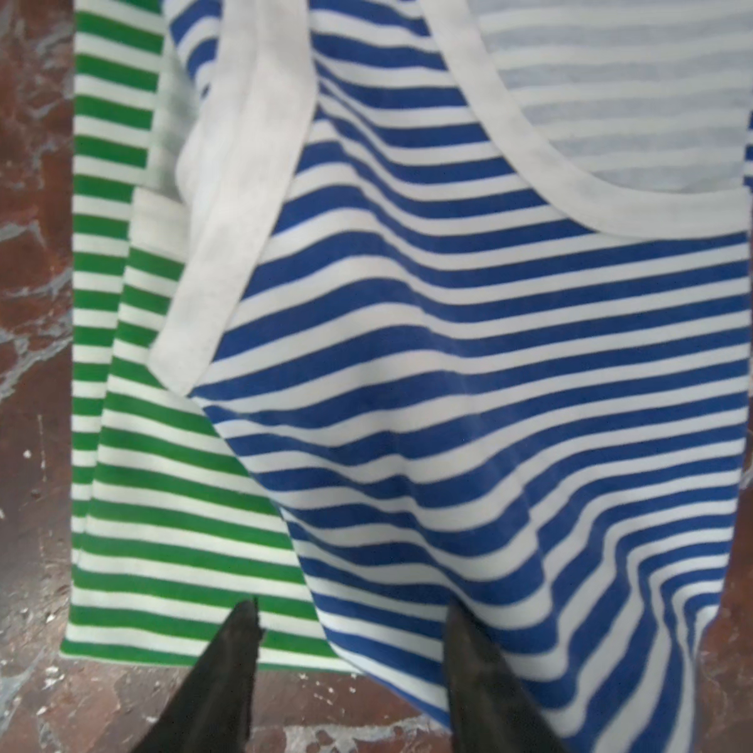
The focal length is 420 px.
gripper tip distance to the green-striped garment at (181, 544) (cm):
6.0
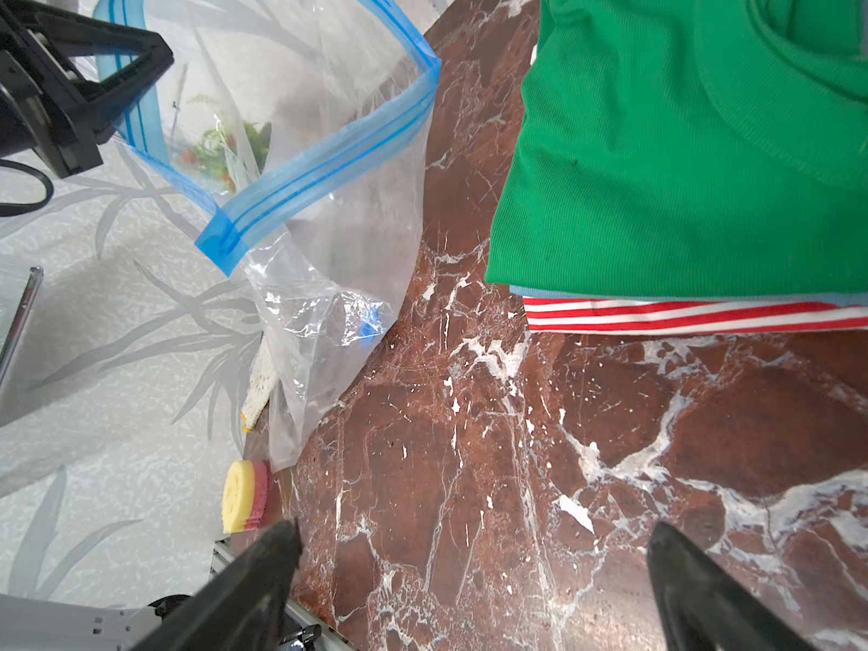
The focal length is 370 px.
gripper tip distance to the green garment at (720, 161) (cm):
18.2
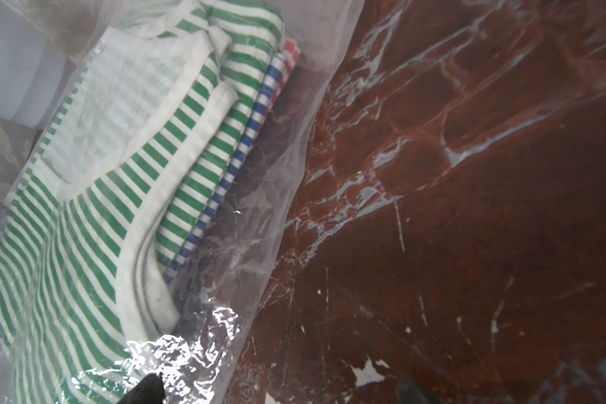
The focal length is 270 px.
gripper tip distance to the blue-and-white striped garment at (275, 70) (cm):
15.2
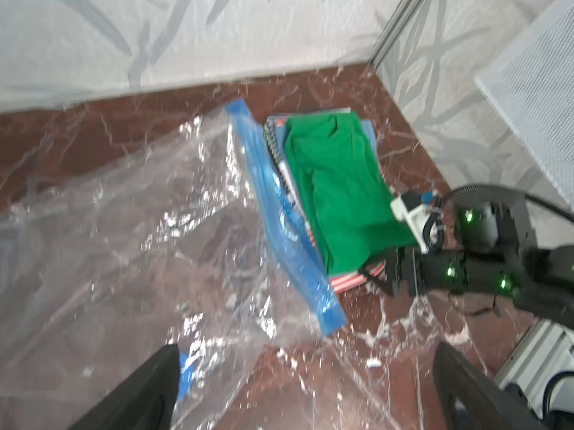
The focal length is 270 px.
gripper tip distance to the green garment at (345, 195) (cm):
37.6
